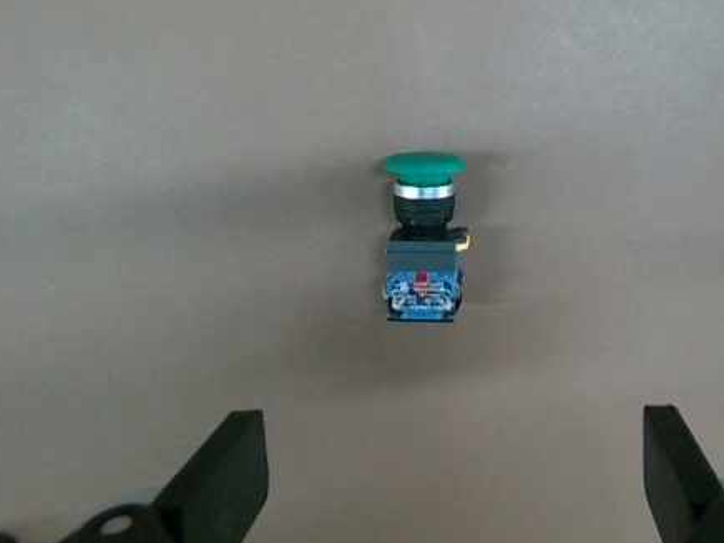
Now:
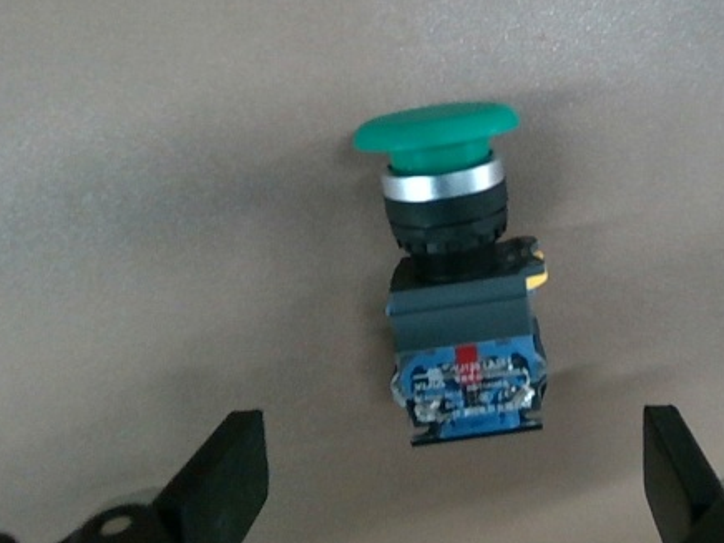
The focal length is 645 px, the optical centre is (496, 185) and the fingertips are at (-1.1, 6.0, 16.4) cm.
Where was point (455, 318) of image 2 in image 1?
[419, 258]
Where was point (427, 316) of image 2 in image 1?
[405, 255]
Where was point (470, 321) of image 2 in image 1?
[426, 261]
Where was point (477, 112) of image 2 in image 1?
[447, 159]
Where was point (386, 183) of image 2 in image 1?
[395, 187]
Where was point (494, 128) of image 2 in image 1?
[453, 169]
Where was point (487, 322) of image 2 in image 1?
[434, 263]
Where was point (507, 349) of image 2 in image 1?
[442, 278]
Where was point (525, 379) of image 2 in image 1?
[448, 295]
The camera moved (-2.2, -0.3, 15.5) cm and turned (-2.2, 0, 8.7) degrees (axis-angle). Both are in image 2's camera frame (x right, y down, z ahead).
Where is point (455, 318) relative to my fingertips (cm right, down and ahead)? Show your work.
Match in image 1: (419, 258)
Lens distortion: small
With the camera's turn undone = (419, 258) rotated by (2.2, 0, -8.7) degrees = (429, 244)
Shift in y = 244 - 318 = -74 px
Pixels from centre = 244 - 185 = 59 px
Depth = (focal length * move down - pixels from centre * move ahead) / shift = (645 * (-0.3) - 59 * 15.5) / (-74) = (-193.5 - 914.5) / (-74) = -1108 / (-74) = 15.0 cm
Right of the camera = (x - centre x) * depth / focal length = (455 - 496) * 15.0 / 645 = -1.0 cm
Down from the camera = (y - centre y) * depth / focal length = (318 - 185) * 15.0 / 645 = 3.1 cm
From the fingertips = (right, down, depth) - fingertips = (-1.0, 3.1, 15.0) - (-1.1, 6.0, 16.4) = (0.1, -2.9, -1.4) cm
If I closed now, would that point be between the fingertips? no
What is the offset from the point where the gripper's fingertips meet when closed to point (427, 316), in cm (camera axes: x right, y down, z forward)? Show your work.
Match in image 1: (405, 255)
Lens distortion: small
With the camera's turn undone = (405, 255) rotated by (2.2, 0, -8.7) degrees = (415, 243)
Shift in y = 243 - 316 = -73 px
Pixels from centre = 243 - 185 = 58 px
Depth = (focal length * move down - pixels from centre * move ahead) / shift = (645 * (-0.3) - 58 * 15.5) / (-73) = (-193.5 - 899) / (-73) = -1092.5 / (-73) = 15.0 cm
Right of the camera = (x - centre x) * depth / focal length = (427 - 496) * 15.0 / 645 = -1.6 cm
Down from the camera = (y - centre y) * depth / focal length = (316 - 185) * 15.0 / 645 = 3.0 cm
From the fingertips = (right, down, depth) - fingertips = (-1.6, 3.0, 15.0) - (-1.1, 6.0, 16.4) = (-0.5, -3.0, -1.4) cm
If I closed now, would that point be between the fingertips? no
